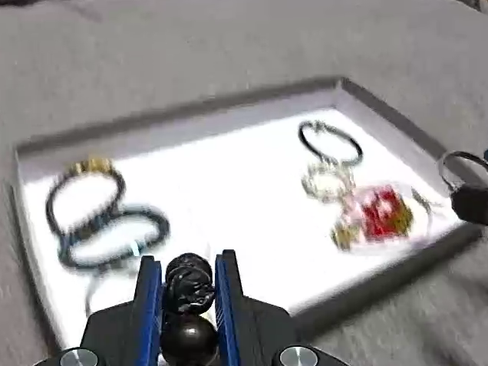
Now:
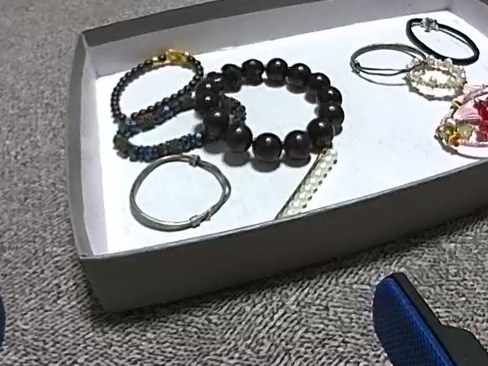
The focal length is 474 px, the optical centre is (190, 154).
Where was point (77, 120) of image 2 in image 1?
[23, 235]
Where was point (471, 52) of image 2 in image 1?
[356, 153]
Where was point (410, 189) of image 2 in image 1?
[321, 299]
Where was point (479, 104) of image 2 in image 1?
[366, 207]
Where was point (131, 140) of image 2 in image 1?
[75, 256]
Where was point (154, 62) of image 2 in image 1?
[78, 171]
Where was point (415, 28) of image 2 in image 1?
[306, 131]
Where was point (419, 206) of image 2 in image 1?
[326, 307]
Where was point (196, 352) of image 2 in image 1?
out of view
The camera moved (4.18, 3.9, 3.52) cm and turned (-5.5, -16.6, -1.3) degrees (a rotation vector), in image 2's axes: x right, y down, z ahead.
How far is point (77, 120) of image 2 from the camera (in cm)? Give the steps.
Match in image 1: (23, 235)
Lens distortion: too large to triangulate
Depth ≈ 23.2 cm
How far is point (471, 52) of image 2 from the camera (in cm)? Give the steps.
Match in image 1: (356, 153)
Lens distortion: too large to triangulate
Depth ≈ 28.2 cm
